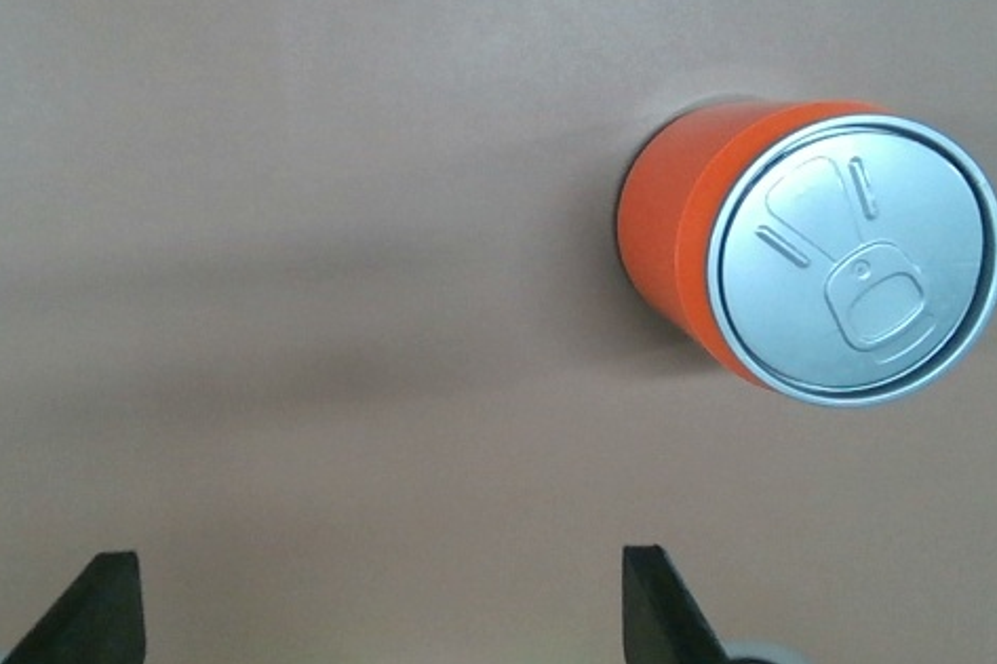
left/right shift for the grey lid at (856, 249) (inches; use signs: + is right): 10
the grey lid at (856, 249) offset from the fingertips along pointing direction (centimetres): 29
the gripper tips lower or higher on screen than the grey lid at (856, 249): lower
